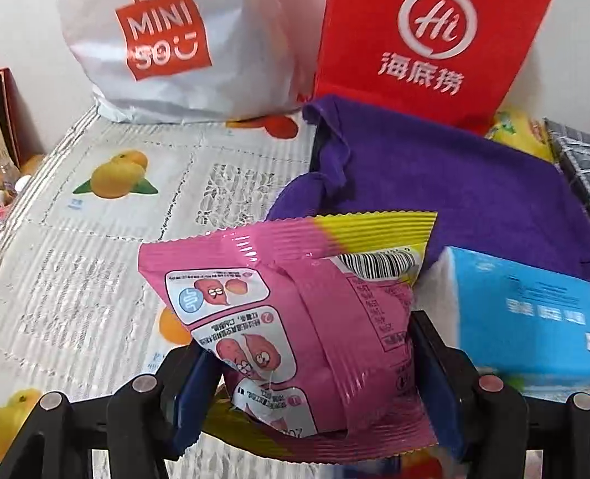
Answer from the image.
estimated depth of the fruit-print tablecloth located at 102,266	23 centimeters
depth of the pink snack bag located at 290,288	9 centimeters
the white plastic bag located at 168,11 camera distance	24 centimeters
spatial distance the fruit-print tablecloth located at 102,266 to the pink snack bag located at 290,288	20 centimeters
